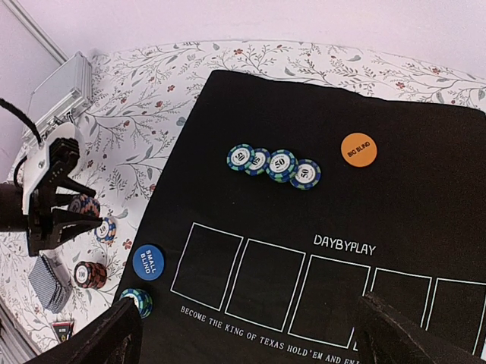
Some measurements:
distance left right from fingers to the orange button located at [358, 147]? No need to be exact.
right: 15 cm

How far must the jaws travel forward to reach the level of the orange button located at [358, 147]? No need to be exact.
24 cm

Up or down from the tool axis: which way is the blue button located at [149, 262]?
down

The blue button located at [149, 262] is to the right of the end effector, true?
nope

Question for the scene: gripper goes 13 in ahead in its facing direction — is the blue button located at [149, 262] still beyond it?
nope

